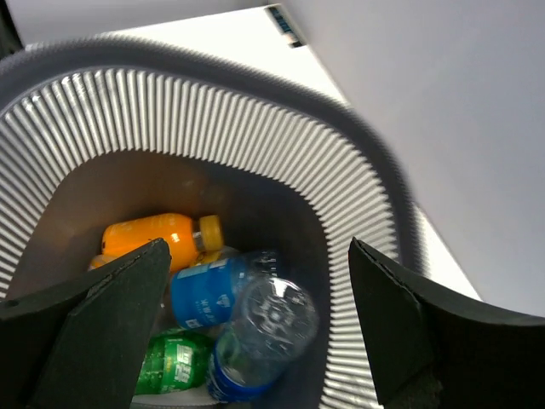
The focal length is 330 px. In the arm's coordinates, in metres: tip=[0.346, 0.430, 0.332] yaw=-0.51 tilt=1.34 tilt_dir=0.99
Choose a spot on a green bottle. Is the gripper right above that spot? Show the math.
Green bottle: pixel (174, 364)
Where the gripper would land: (206, 310)
Offset right in the picture: about -0.023 m
Offset up in the picture: about -0.047 m
Picture right, in the arm's axes = (cos(yaw), sin(yaw)) = (cos(-0.51), sin(-0.51)) = (0.873, -0.488)
Picture up, in the arm's axes = (-sin(yaw), cos(yaw)) = (0.488, 0.873)
Move = offset right * picture right + offset up * picture up = -0.023 * (0.873, -0.488) + (-0.047) * (0.488, 0.873) = (-0.043, -0.030) m
New position = tip + move = (0.346, 0.430) + (-0.043, -0.030) = (0.303, 0.400) m
Length of the move = sqrt((-0.043)^2 + (-0.030)^2) = 0.052 m
Lined up (within 0.02 m)? 0.052 >= 0.02, so no
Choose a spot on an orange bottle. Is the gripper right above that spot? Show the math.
Orange bottle: pixel (188, 238)
Where the gripper would land: (206, 310)
Offset right in the picture: about -0.024 m
Offset up in the picture: about 0.074 m
Picture right, in the arm's axes = (cos(yaw), sin(yaw)) = (cos(-0.51), sin(-0.51)) = (0.873, -0.488)
Picture up, in the arm's axes = (-sin(yaw), cos(yaw)) = (0.488, 0.873)
Move = offset right * picture right + offset up * picture up = -0.024 * (0.873, -0.488) + 0.074 * (0.488, 0.873) = (0.015, 0.076) m
New position = tip + move = (0.346, 0.430) + (0.015, 0.076) = (0.361, 0.506) m
Length of the move = sqrt(0.015^2 + 0.076^2) = 0.077 m
Lined up (within 0.02 m)? 0.077 >= 0.02, so no
